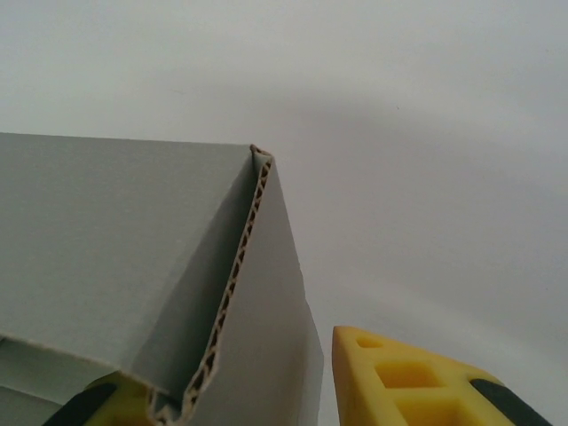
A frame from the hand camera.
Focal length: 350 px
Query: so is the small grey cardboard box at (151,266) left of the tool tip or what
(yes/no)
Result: Yes
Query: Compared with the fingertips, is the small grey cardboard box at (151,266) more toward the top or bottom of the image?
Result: Top
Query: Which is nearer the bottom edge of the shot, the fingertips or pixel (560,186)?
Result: The fingertips
